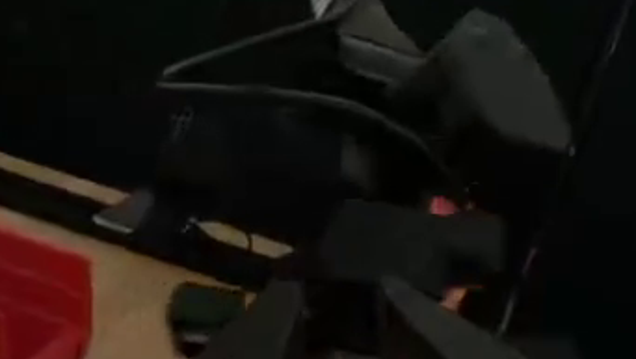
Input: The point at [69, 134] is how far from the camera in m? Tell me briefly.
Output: It's about 1.41m away.
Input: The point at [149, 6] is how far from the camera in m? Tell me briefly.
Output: It's about 1.35m away.
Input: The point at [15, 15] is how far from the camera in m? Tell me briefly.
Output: It's about 1.37m away.
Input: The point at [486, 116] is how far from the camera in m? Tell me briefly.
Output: It's about 0.26m away.
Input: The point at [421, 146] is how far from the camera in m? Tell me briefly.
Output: It's about 0.27m away.
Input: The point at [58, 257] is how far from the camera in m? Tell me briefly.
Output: It's about 0.42m away.
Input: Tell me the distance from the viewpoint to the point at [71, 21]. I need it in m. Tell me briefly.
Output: It's roughly 1.37m from the lens.
